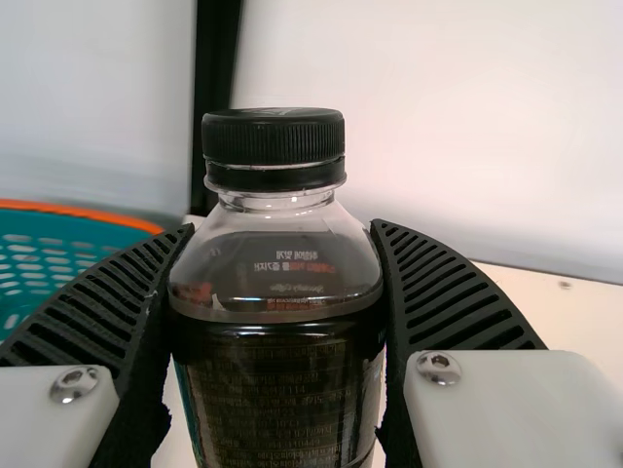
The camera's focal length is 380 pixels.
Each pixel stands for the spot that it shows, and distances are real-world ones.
A straight line from the spot at (159, 135) to the spot at (330, 247) would be 414 millimeters long.
The spot at (159, 135) lies at roughly 448 millimeters from the camera.
The spot at (330, 247) appears at a camera distance of 96 millimeters.
The depth of the spot at (551, 228) is 593 millimeters.
